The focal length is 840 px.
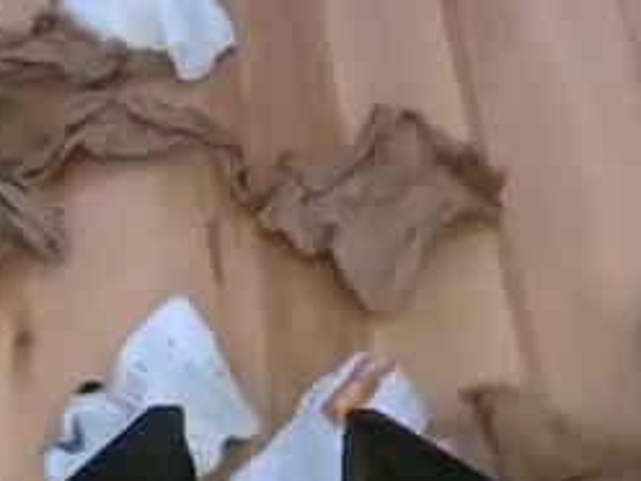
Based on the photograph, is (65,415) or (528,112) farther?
(528,112)

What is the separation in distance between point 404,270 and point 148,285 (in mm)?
90

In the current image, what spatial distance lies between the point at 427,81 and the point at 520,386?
0.13 meters

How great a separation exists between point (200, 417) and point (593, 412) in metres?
0.13

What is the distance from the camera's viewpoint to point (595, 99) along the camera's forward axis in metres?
0.36

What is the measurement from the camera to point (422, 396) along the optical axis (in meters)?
0.29

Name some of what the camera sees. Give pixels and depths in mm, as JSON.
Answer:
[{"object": "white paper", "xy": [161, 384], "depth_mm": 263}]

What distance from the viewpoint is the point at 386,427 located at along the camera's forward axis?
0.10m

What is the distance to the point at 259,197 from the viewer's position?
316 millimetres

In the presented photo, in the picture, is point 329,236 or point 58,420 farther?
point 329,236

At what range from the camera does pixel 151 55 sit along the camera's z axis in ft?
1.10

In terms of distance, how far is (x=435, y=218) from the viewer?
30.9 cm

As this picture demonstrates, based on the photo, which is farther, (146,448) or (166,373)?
(166,373)

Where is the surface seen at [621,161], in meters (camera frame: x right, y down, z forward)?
(0.115, -0.030, 0.349)

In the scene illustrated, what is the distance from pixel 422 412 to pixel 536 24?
0.624 ft

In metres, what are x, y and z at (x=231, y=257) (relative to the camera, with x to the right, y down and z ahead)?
(-0.033, 0.006, 0.305)

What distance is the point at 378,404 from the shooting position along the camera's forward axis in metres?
0.26

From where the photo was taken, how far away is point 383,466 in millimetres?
89
